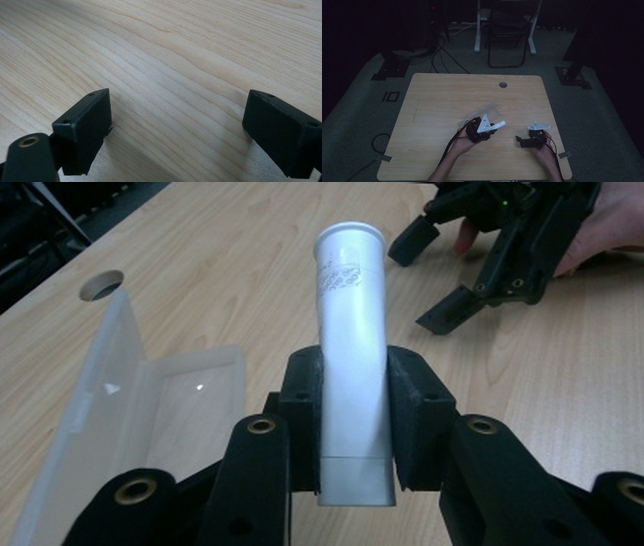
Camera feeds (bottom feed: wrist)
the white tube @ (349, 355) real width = 1.9 cm
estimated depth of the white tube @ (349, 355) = 9.8 cm
